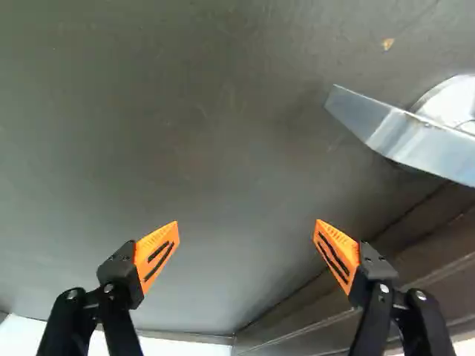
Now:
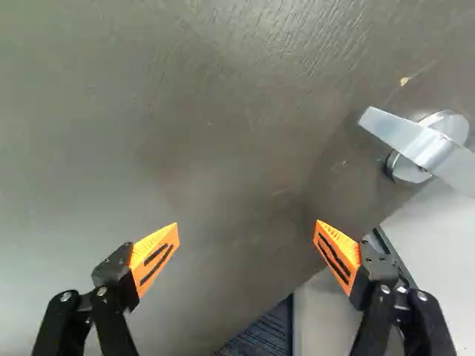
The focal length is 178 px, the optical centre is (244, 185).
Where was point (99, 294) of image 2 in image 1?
on the gripper
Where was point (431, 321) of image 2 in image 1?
on the gripper
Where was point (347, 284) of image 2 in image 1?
on the gripper
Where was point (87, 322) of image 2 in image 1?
on the gripper
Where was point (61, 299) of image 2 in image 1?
on the gripper
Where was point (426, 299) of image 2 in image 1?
on the gripper
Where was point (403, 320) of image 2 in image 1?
on the gripper
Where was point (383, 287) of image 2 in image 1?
on the gripper
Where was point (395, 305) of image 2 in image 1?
on the gripper
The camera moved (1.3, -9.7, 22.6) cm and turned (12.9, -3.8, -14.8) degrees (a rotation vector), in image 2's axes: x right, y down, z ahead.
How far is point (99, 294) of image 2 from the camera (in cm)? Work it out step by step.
Match in image 1: it moves with the camera, so can't triangulate
Depth by eye ~ 9.9 cm
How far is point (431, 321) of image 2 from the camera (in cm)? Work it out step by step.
Match in image 1: it moves with the camera, so can't triangulate
Depth by eye ~ 8.5 cm
